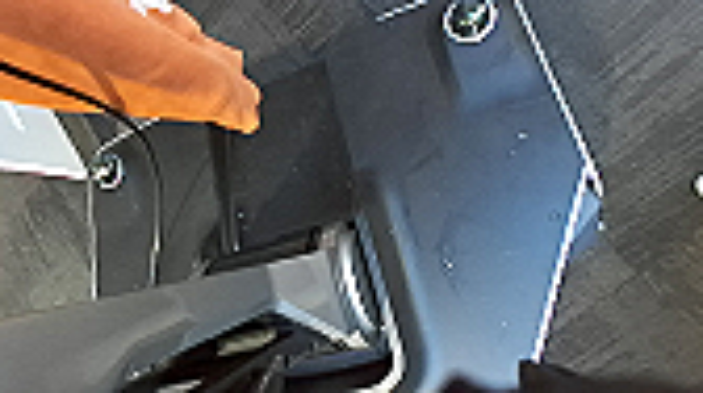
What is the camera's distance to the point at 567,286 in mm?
616

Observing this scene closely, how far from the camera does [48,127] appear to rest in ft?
2.526

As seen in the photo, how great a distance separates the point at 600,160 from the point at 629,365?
0.335m

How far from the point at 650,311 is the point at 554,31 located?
49.1 cm

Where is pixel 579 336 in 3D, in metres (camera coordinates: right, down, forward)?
(0.399, 0.230, 0.608)

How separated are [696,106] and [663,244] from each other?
0.225m

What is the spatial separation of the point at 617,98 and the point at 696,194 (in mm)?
193

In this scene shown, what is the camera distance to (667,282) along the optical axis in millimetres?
577

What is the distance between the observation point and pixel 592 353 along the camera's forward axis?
23.67 inches

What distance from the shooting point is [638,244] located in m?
0.592

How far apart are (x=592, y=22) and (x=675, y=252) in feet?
1.316

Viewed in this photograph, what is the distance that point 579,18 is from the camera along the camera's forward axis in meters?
0.619

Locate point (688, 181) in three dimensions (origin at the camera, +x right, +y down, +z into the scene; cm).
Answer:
(55.1, -2.8, 57.5)

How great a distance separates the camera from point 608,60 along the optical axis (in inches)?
23.93

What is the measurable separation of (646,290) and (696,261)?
0.273 ft

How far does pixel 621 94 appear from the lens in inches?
23.74

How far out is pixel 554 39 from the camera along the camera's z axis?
629mm

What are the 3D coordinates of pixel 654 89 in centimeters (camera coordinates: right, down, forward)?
(51.0, -17.9, 59.0)
